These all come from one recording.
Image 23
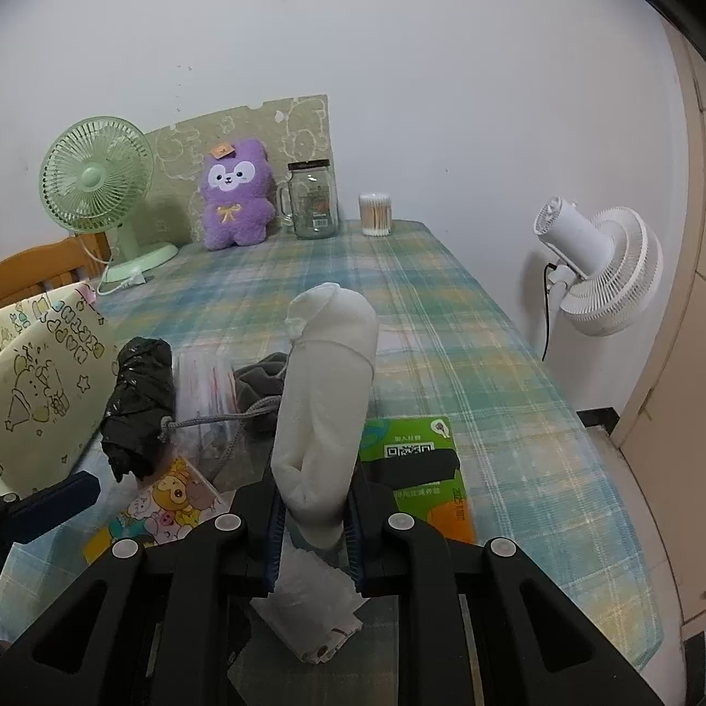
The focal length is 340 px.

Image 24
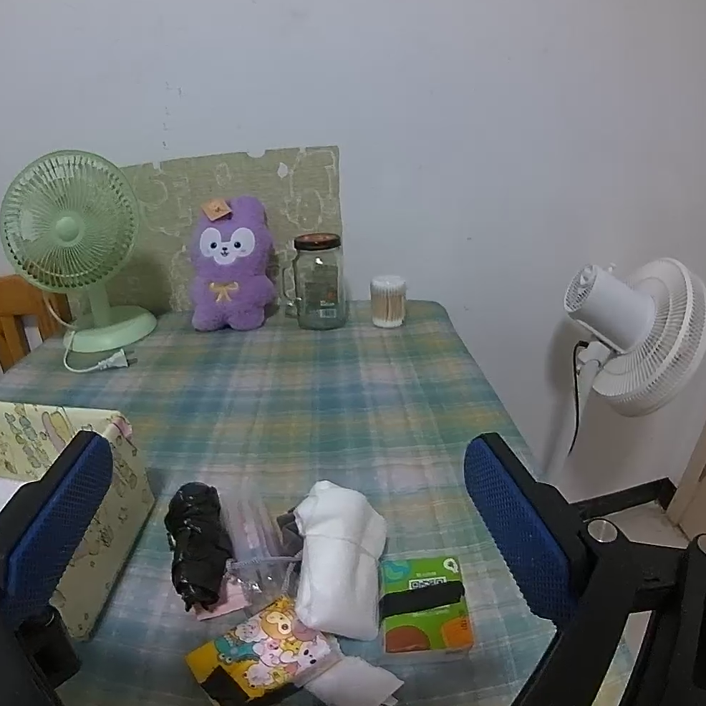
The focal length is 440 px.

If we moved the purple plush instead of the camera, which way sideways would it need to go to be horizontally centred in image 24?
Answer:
right
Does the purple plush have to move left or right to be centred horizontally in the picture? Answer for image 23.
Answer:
right
